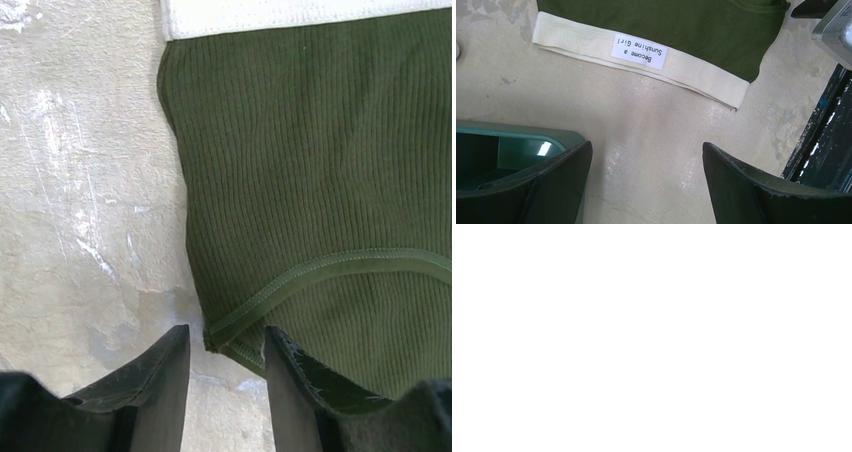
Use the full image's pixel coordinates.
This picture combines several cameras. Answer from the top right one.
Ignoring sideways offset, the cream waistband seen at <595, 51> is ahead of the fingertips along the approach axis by 5 inches.
